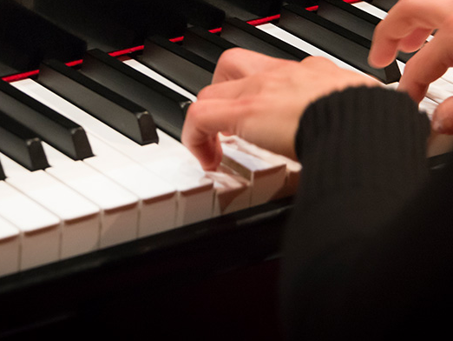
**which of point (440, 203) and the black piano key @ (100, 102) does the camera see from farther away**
The black piano key @ (100, 102) is further away.

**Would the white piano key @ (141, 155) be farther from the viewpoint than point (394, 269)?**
Yep.

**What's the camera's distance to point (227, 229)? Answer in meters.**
It's roughly 0.747 m from the lens.

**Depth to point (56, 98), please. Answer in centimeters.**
Depth: 82.6 cm.

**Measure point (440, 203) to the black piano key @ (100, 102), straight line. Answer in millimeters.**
They're about 258 mm apart.

